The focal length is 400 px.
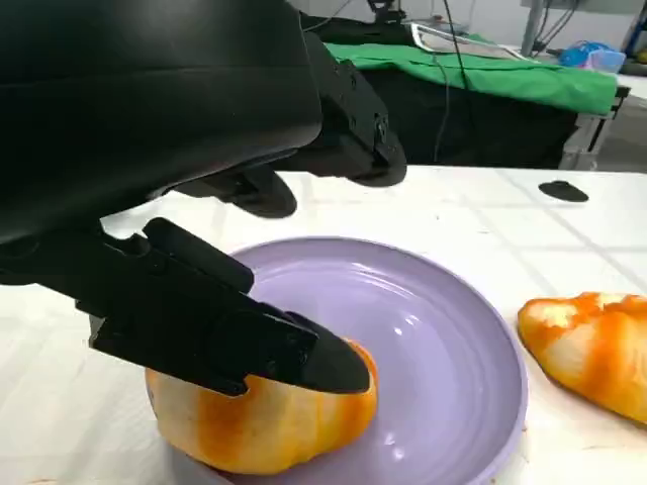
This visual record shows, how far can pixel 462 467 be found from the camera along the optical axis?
16.6cm

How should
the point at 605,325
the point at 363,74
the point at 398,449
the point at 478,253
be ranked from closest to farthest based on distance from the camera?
1. the point at 398,449
2. the point at 605,325
3. the point at 478,253
4. the point at 363,74

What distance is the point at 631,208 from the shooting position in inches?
18.16

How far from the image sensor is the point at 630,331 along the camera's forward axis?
21.0 centimetres

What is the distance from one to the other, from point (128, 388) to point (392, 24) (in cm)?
121.0

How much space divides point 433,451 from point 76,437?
0.548ft

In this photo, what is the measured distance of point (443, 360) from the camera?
234 mm

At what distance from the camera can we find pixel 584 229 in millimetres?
406

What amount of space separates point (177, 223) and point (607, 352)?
332 mm

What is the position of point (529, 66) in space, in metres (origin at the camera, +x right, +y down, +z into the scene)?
(0.405, -0.362, 0.798)

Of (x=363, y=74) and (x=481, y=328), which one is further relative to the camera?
(x=363, y=74)

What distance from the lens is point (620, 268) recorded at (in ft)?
1.136

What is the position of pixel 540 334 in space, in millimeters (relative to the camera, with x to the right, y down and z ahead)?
(128, 55, 239)

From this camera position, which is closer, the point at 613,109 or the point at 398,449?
the point at 398,449

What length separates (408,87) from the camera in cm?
73.4

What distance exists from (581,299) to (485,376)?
9.9 cm

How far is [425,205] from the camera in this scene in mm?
429

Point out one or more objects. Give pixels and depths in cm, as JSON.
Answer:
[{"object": "plate", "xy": [445, 354], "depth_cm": 23.8}, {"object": "bread", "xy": [268, 418], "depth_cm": 14.3}]
